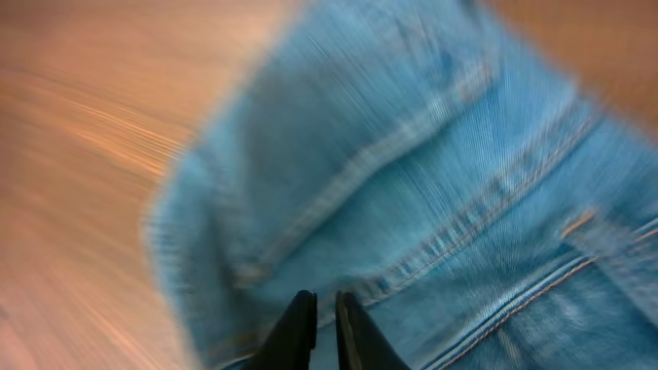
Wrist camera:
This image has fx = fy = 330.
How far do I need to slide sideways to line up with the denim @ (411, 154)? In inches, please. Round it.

2 right

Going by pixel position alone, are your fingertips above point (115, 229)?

no

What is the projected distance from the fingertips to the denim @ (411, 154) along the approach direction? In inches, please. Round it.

4

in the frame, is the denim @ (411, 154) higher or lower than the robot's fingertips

higher

